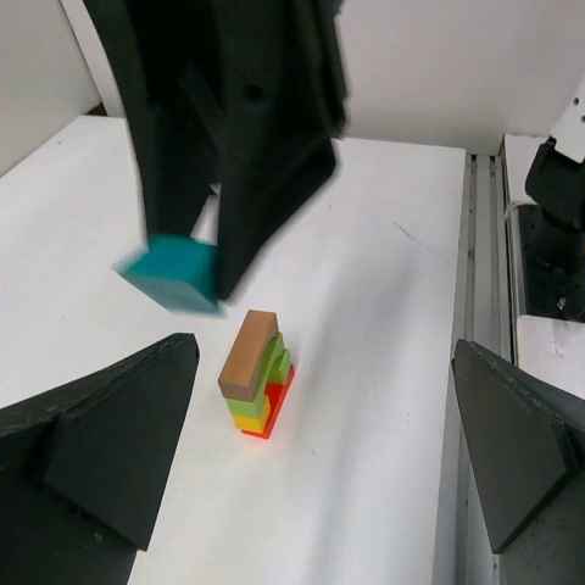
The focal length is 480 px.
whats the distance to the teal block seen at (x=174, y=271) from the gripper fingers 6.7 cm
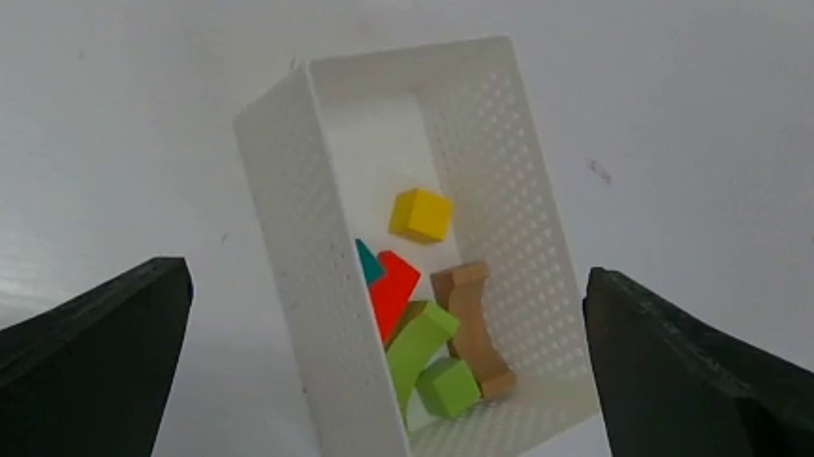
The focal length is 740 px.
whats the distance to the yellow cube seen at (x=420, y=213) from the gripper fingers 27.2 cm
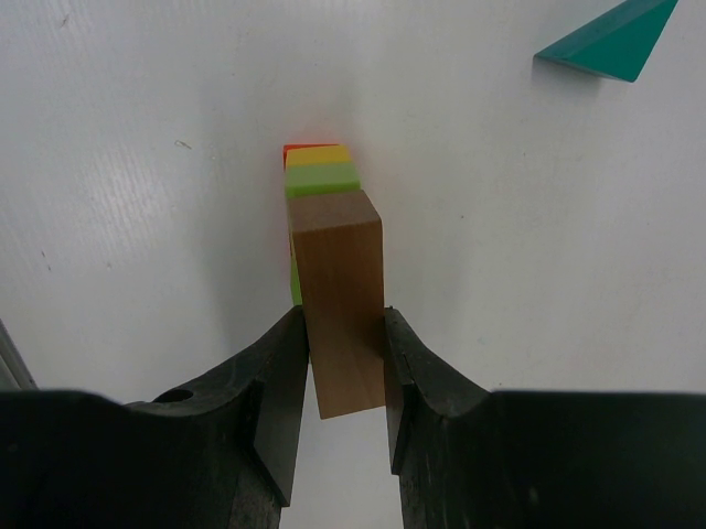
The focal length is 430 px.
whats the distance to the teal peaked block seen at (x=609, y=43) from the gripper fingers 14.5 cm
